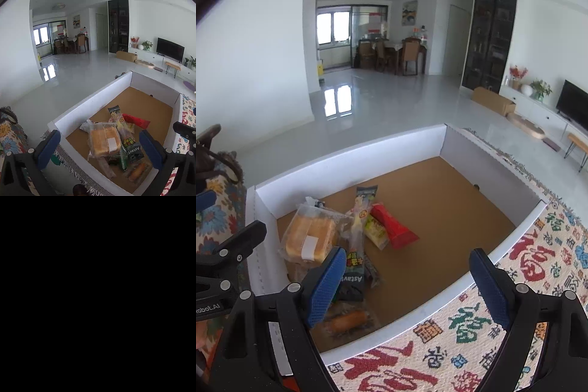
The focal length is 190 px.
Input: How far off is the red packet at (393, 226) from whoever took this picture? Use a full sentence.
Output: The scene depth at the red packet at (393, 226) is 291 millimetres.
Input: How far does the camera sit from the dark Astavi packet at (354, 272)? Use a full sentence.
Output: The scene depth at the dark Astavi packet at (354, 272) is 242 millimetres.
Input: distance from camera to the yellow-green packet at (375, 230)? Use a full sentence.
Output: Measured from the camera, the yellow-green packet at (375, 230) is 314 millimetres away.
Input: Any idea how far the sausage bun pack at (348, 321) is from the yellow-green packet at (375, 230)? Use a full sentence.
Output: The estimated distance from the yellow-green packet at (375, 230) to the sausage bun pack at (348, 321) is 158 millimetres.
